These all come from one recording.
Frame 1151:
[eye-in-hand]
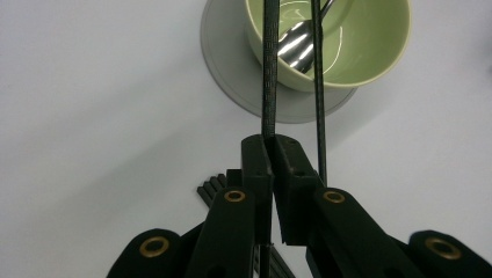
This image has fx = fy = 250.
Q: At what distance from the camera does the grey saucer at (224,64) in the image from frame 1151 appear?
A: approx. 0.218 metres
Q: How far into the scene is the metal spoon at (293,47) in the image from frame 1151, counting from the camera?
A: approx. 0.196 metres
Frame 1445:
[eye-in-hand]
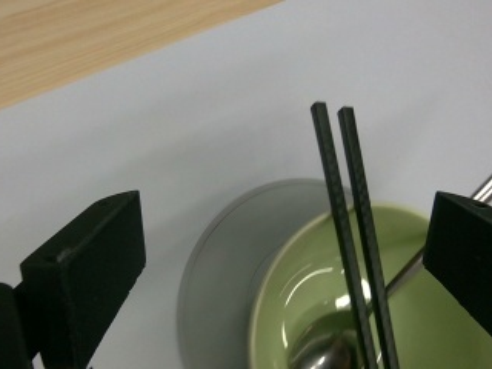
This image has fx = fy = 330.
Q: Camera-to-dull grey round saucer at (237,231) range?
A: approx. 0.204 metres
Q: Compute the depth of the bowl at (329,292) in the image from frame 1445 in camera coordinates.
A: approx. 0.191 metres
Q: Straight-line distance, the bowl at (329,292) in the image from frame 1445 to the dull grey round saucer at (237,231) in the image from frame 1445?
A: approx. 0.065 metres
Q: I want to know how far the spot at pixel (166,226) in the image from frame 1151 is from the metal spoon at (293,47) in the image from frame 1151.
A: approx. 0.172 metres
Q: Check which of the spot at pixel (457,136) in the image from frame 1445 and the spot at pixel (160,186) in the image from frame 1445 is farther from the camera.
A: the spot at pixel (457,136) in the image from frame 1445
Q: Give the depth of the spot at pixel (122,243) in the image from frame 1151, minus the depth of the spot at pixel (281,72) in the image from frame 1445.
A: -0.052 metres
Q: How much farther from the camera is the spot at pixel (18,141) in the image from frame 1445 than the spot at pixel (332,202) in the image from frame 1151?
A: 0.129 metres
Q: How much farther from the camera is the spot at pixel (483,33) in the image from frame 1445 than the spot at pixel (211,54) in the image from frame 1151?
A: 0.078 metres
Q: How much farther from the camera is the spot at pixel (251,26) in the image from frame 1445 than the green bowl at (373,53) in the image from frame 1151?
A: 0.051 metres
